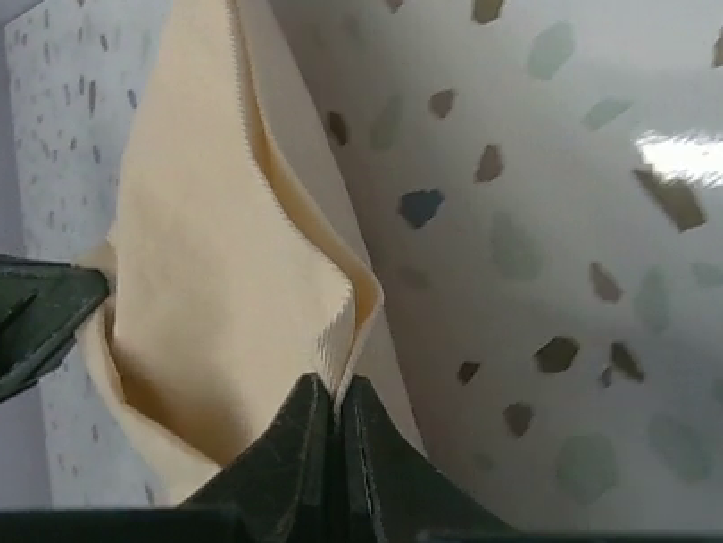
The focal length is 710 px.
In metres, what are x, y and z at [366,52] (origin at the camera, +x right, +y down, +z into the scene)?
(0.001, -0.066, 0.217)

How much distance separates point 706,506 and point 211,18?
19.7cm

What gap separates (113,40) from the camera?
410 millimetres

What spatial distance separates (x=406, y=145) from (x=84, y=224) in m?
0.38

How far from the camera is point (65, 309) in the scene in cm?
32.1

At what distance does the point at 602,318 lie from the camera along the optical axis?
15.8cm

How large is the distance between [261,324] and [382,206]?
0.06 m

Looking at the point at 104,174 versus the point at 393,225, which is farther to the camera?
the point at 104,174

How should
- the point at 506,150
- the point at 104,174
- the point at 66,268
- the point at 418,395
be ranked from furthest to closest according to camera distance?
the point at 104,174, the point at 66,268, the point at 418,395, the point at 506,150

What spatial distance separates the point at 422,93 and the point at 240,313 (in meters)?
0.10

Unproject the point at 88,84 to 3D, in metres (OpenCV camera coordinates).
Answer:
(-0.180, -0.123, 0.463)

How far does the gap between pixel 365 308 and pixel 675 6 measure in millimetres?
86

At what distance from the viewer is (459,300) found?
0.642ft

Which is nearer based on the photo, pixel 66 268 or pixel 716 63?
pixel 716 63

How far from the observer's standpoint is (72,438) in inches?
25.75

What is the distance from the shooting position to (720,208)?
0.443 feet

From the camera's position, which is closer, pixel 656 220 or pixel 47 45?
pixel 656 220

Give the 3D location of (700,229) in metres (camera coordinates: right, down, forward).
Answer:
(0.066, -0.008, 0.138)

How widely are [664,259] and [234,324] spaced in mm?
153

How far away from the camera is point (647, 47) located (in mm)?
144

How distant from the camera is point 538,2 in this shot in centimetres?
16.4

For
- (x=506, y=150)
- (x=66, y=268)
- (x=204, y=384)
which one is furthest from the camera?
(x=66, y=268)

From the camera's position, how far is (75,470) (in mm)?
657
